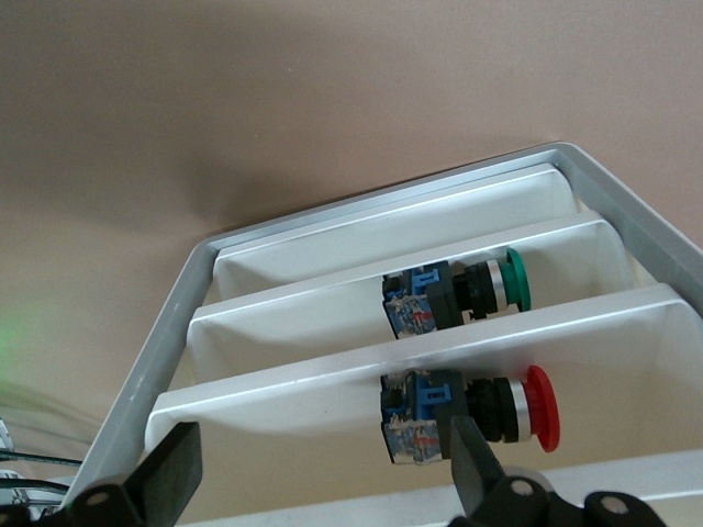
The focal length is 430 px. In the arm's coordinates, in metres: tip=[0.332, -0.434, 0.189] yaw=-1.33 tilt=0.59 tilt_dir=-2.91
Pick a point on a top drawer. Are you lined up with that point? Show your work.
Top drawer: at (330, 379)
Spot straight below the gripper: (340, 190)
Offset right in the picture ≈ -0.001 m
Offset up in the picture ≈ -0.013 m
Picture right, in the arm's axes = (cos(yaw), sin(yaw)) = (cos(-1.33), sin(-1.33)) = (0.238, -0.971)
Picture up, in the arm's axes = (-sin(yaw), cos(yaw)) = (0.971, 0.238)
Move = offset right * picture right + offset up * picture up = -0.001 * (0.238, -0.971) + (-0.013) * (0.971, 0.238) = (-0.013, -0.002) m
Goal = tip + move = (0.332, -0.434) + (-0.013, -0.002) = (0.319, -0.436) m
Length of the move = sqrt((-0.013)^2 + (-0.002)^2) = 0.013 m
Lined up (within 0.02 m)? 0.013 < 0.02, so yes
